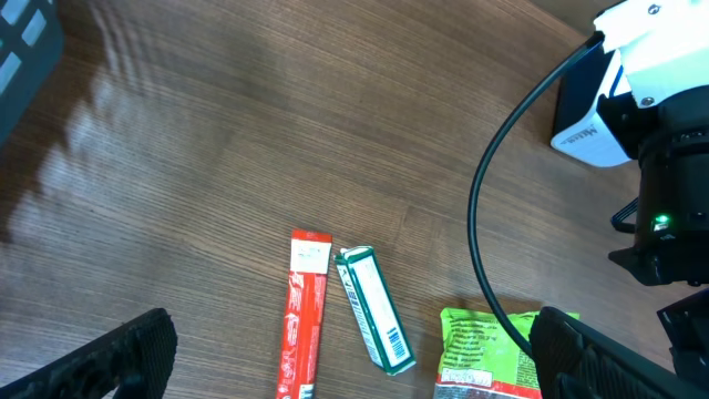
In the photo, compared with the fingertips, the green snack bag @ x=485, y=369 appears lower.
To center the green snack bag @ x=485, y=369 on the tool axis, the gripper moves 4.4 inches right and 7.5 inches down.
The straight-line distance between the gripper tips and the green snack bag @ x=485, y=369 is 10.3 inches.
